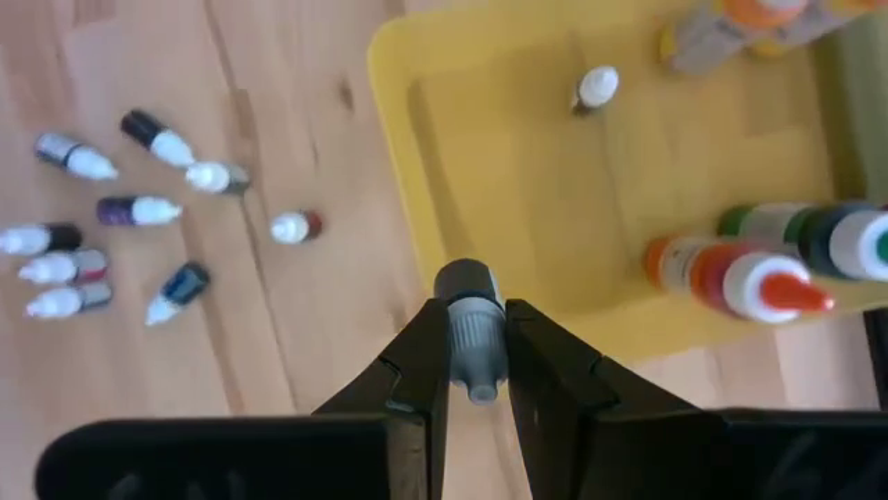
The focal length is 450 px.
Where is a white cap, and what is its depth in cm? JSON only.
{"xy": [858, 238], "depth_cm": 17.9}
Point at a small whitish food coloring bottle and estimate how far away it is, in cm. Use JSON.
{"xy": [60, 150], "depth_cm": 27.4}
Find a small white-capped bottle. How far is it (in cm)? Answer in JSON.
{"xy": [217, 178], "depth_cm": 25.3}
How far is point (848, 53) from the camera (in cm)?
24.2
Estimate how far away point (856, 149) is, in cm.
25.0
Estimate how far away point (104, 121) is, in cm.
28.9
